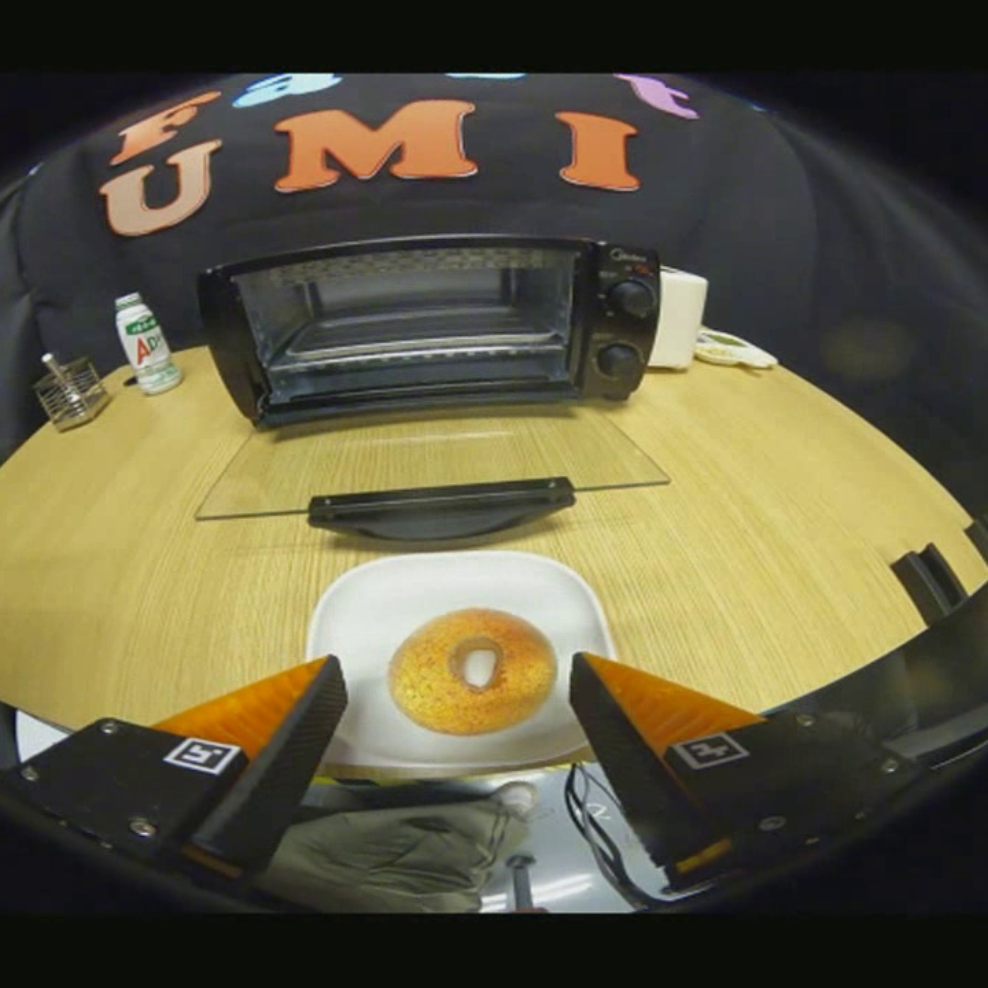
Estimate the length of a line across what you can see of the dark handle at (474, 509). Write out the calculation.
Real size ≈ 15.8 cm
Opposite edges: (309, 523), (574, 502)
Size in the image = √((574 − 309)² + (523 − 502)²) = 266 px
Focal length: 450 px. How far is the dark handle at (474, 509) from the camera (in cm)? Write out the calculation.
Distance from the camera = focal length × real size / size in the image = 450 × 15.8 / 266 = 26.7 cm
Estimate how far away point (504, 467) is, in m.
0.351
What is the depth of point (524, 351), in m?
0.382
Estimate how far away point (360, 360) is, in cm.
37.1
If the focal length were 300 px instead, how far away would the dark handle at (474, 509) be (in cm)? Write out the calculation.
Distance from the camera = focal length × real size / size in the image = 300 × 15.8 / 266 = 17.8 cm
